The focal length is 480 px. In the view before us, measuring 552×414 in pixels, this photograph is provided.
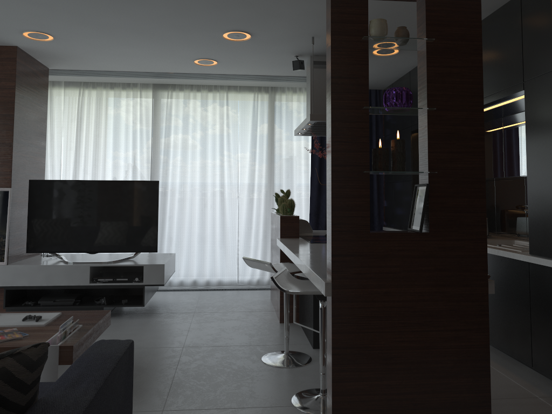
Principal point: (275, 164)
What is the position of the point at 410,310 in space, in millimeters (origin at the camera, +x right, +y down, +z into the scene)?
(602, 655, 2131)

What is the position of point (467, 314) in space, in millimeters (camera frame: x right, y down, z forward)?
(864, 679, 2154)

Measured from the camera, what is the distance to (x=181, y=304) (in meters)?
5.03

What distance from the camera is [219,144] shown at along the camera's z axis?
610 centimetres

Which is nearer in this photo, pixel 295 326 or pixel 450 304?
pixel 450 304

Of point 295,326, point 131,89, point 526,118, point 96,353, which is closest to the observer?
point 96,353

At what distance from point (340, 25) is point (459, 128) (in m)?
0.73

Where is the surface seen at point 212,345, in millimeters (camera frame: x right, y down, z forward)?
(-485, 1385, 3648)

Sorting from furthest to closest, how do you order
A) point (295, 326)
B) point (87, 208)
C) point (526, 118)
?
point (87, 208) → point (295, 326) → point (526, 118)

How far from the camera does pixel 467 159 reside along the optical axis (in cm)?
220

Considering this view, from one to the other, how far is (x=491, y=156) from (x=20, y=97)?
14.9 feet

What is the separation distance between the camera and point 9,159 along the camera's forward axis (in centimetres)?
444

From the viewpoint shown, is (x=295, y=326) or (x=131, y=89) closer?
(x=295, y=326)

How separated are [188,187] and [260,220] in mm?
1008

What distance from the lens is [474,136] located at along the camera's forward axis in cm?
221

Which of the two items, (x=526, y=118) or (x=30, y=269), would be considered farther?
(x=30, y=269)

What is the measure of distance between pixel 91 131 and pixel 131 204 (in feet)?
6.04

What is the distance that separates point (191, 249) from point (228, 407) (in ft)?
11.5

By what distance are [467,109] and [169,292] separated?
14.4 feet

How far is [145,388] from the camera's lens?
2.82 metres

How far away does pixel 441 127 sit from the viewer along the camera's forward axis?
2.20 meters

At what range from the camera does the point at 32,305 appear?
4.35 m

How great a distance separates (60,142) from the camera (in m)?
5.95
